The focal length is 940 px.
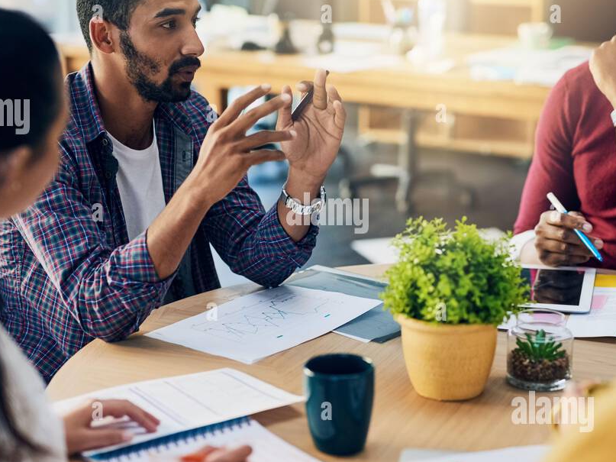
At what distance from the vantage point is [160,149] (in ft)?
6.09

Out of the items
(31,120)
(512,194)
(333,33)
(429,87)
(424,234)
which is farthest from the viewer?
(512,194)

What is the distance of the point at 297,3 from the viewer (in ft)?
17.2

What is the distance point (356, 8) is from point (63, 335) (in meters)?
5.82

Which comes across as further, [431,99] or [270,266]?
[431,99]

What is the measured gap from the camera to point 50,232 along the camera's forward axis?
1.49m

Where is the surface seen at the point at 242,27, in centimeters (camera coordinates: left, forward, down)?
(30, 435, -94)

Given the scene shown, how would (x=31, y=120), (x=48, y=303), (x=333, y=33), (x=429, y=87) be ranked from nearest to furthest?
(x=31, y=120)
(x=48, y=303)
(x=429, y=87)
(x=333, y=33)

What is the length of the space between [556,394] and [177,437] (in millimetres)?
496

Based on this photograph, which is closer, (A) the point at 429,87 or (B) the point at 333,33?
(A) the point at 429,87

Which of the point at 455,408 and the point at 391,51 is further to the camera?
the point at 391,51

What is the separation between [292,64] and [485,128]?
8.42 ft

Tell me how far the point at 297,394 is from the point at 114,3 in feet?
3.14

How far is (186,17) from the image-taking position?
1.85 metres

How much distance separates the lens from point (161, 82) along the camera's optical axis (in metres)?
1.79

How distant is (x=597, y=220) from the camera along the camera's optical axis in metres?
2.01

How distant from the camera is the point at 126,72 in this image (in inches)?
70.3

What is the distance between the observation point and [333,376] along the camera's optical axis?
1.05 meters

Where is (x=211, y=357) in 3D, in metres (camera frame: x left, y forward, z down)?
(0.14, 1.36, 0.18)

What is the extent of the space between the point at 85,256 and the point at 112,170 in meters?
0.27

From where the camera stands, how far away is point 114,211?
172 cm

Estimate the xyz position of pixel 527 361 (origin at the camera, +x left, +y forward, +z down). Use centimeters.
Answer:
(-29, 124, 17)

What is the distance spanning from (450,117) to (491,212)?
1.43 metres
